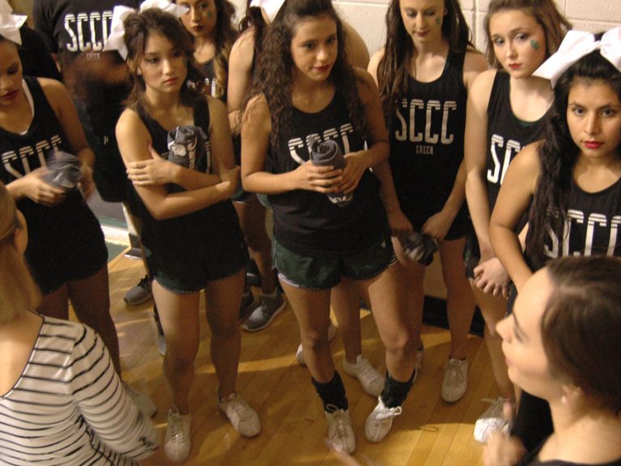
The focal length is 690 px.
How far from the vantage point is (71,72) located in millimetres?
2979

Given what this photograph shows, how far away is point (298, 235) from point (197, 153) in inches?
16.0

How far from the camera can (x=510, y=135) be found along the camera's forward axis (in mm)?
2028

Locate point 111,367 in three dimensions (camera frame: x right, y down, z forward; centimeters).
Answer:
(-46, 31, 161)

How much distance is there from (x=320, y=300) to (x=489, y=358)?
3.32ft

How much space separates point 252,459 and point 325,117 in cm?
131

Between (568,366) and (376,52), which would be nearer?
(568,366)

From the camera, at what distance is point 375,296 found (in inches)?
88.7

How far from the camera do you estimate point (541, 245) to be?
1886 millimetres

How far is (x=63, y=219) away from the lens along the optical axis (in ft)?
7.49

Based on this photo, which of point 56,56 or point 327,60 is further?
point 56,56

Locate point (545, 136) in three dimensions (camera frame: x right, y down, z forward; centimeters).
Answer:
(62, -25, 182)

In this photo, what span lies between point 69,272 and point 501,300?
143 cm

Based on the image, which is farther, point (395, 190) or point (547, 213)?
point (395, 190)

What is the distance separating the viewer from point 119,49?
218 cm

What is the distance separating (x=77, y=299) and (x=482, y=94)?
5.04ft

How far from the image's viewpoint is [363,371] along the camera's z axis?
283 cm

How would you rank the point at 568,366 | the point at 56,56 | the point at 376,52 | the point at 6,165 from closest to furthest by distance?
the point at 568,366
the point at 6,165
the point at 376,52
the point at 56,56

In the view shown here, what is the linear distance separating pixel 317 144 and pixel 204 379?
136 cm

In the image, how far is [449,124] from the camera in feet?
7.47

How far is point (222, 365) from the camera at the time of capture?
2.61 m

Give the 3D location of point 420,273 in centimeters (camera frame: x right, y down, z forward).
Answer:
(42, 16, 267)

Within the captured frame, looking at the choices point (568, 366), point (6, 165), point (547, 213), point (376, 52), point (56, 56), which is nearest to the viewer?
point (568, 366)
